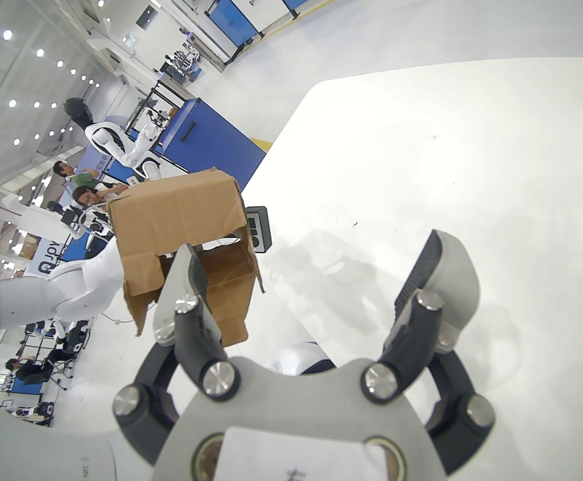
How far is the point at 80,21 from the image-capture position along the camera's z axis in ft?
14.349

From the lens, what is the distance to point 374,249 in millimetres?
372

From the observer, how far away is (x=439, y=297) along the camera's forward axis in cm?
7.4

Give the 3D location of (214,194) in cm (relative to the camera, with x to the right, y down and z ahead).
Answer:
(-5.1, -3.1, 14.9)

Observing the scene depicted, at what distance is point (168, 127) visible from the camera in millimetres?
1646

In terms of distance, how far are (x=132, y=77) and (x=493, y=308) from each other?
771.9 centimetres

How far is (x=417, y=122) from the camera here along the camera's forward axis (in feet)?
1.351

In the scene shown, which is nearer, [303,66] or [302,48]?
[303,66]

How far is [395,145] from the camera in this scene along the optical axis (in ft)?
1.394

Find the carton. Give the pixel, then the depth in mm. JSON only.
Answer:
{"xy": [181, 219], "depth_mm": 144}

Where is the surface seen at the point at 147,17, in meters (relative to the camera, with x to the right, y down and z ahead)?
(-3.513, -5.397, 4.746)

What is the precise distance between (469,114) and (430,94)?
108 millimetres

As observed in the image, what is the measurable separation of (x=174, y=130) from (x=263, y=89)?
2.482 metres

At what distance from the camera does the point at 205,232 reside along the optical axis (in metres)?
0.151

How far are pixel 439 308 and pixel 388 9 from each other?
3117 millimetres

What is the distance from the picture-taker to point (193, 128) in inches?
50.39

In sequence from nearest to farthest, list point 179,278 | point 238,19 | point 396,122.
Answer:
point 179,278, point 396,122, point 238,19

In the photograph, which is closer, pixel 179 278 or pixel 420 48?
pixel 179 278
